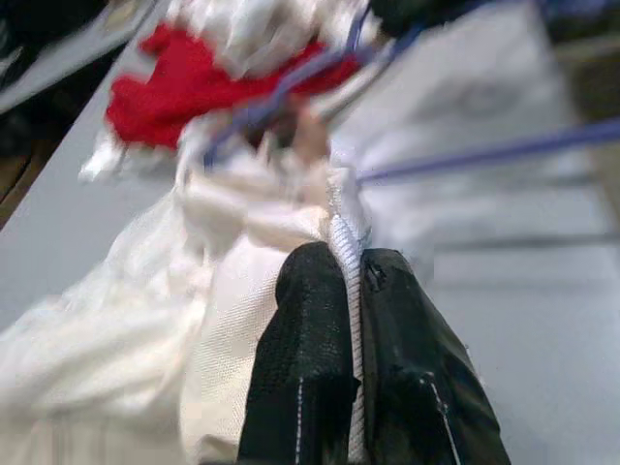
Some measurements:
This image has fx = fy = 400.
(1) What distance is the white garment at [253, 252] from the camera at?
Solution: 11.8 cm.
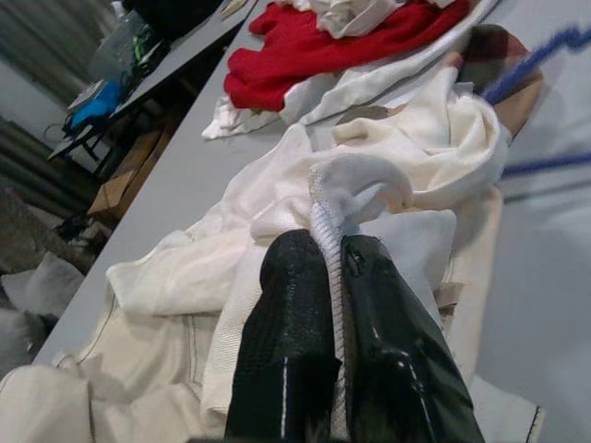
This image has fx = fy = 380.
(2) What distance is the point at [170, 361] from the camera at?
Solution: 31.7 cm.
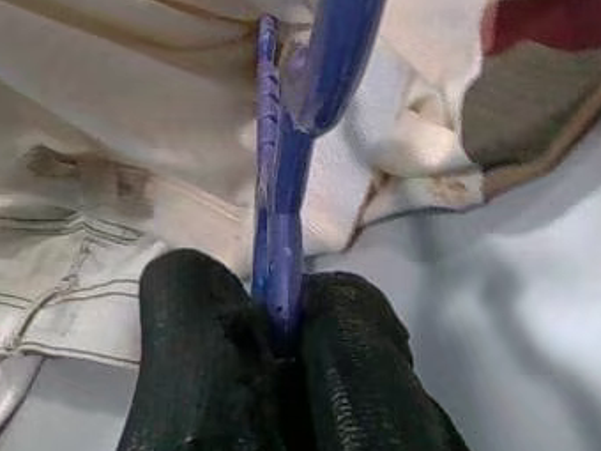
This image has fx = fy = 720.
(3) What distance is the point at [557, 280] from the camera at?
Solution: 18.4 cm.
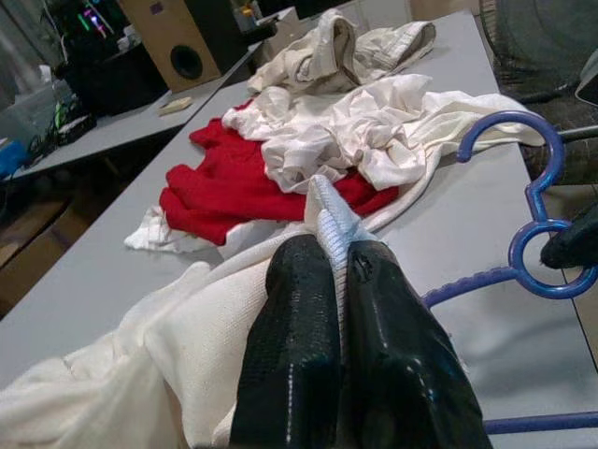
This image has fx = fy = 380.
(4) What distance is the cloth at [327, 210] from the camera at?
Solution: 9.2 cm.
